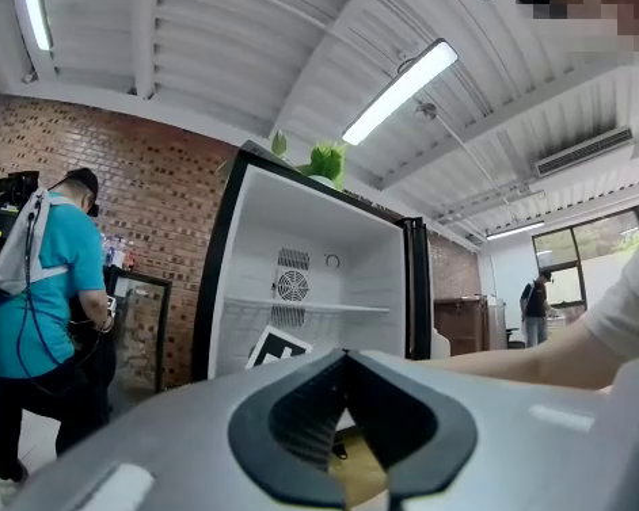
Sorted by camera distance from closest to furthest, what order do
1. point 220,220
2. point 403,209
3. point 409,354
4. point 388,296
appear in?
point 220,220, point 409,354, point 388,296, point 403,209

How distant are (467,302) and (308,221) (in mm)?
1242

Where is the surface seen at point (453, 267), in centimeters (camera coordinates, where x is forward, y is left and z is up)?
(360.7, -265.2, -25.8)

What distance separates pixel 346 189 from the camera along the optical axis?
101.52 inches

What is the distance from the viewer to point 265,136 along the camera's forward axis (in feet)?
7.14

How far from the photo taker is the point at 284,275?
0.51 m

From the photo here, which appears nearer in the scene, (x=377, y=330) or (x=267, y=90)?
(x=377, y=330)

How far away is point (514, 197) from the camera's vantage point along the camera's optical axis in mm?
2394

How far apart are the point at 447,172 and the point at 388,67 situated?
1810mm

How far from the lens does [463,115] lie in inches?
64.54

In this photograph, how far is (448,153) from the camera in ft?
6.59

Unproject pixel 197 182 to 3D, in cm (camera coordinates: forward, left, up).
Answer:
(175.3, 115.9, 68.0)

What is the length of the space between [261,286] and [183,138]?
7.061 ft

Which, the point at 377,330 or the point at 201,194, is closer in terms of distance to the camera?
the point at 377,330

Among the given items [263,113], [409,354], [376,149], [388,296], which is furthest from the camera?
[376,149]

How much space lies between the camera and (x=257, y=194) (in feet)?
1.21

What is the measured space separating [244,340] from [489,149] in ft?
10.38

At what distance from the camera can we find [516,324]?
3.00 meters

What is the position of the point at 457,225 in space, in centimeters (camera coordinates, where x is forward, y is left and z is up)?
(360.2, -277.0, 59.4)

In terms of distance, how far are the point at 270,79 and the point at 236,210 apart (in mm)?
2094

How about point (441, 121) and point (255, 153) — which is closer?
point (255, 153)

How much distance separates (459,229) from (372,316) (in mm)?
4321

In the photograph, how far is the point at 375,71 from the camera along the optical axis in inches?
55.90
